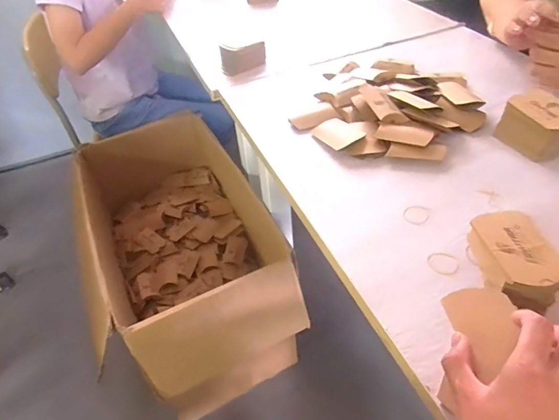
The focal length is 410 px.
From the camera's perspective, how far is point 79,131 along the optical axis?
131.5cm

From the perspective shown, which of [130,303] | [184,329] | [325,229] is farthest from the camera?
[130,303]

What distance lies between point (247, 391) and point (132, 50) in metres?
1.00

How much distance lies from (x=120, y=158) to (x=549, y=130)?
1.09 metres

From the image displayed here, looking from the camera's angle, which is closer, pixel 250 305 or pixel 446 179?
pixel 446 179

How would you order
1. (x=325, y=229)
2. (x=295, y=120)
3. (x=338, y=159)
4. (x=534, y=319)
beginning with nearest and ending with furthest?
1. (x=534, y=319)
2. (x=325, y=229)
3. (x=338, y=159)
4. (x=295, y=120)

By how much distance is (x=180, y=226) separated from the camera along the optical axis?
1.22m

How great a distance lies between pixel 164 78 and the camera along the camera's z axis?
4.574 feet

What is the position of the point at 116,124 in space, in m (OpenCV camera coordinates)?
(-0.504, -0.264, 1.255)

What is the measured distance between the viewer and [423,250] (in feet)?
1.60

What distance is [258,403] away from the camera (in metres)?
1.10

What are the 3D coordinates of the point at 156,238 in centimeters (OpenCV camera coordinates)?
(-36.7, 8.5, 121.0)

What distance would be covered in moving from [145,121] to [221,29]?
1.327 ft

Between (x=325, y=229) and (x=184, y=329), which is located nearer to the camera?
(x=325, y=229)

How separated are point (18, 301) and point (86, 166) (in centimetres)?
65.7

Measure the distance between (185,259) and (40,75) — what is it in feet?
2.21

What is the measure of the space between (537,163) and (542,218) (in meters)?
0.11

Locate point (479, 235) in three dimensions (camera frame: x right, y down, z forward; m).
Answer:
(0.205, 0.026, 0.415)

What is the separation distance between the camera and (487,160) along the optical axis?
22.98 inches

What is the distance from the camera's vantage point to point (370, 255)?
492 millimetres

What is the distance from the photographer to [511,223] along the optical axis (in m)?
0.42

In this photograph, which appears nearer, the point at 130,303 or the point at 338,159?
the point at 338,159

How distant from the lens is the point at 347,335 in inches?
44.96
